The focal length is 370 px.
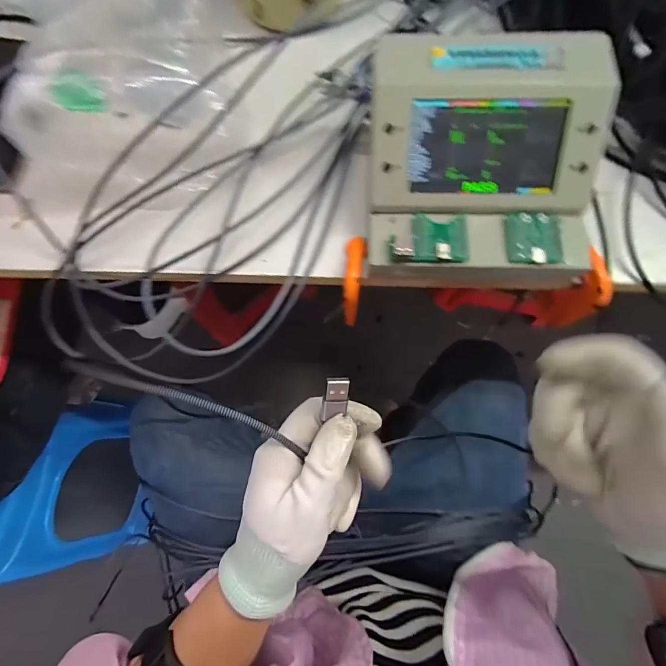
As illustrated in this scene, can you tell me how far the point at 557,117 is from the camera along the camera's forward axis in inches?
10.53

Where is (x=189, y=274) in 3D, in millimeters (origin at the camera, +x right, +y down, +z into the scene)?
(-117, -48, 302)

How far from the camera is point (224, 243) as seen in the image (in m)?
0.311

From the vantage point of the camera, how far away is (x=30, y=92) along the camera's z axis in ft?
0.848

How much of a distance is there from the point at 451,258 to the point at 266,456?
0.191 metres

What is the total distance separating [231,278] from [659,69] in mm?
393

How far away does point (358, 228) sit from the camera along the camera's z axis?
315 mm

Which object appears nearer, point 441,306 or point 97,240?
point 97,240

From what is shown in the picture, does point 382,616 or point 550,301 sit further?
point 550,301

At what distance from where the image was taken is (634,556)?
21.0 cm

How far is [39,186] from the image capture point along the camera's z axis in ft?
1.096

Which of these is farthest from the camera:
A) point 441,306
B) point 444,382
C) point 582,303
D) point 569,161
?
point 441,306

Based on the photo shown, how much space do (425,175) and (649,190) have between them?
0.646 feet

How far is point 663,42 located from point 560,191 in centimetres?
16.2

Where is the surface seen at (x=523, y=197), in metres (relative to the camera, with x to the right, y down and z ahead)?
(0.148, -0.106, 0.289)

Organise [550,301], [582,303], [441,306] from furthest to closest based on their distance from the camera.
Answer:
[441,306]
[550,301]
[582,303]

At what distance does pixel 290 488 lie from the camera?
0.202 meters

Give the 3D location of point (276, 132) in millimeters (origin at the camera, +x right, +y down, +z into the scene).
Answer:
(-52, -183, 338)

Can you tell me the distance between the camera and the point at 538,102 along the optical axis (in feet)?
0.871

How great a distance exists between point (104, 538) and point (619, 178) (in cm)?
96.6

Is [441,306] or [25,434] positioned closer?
[25,434]

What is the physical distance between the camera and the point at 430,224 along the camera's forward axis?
0.288 m

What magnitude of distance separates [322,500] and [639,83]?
0.413m
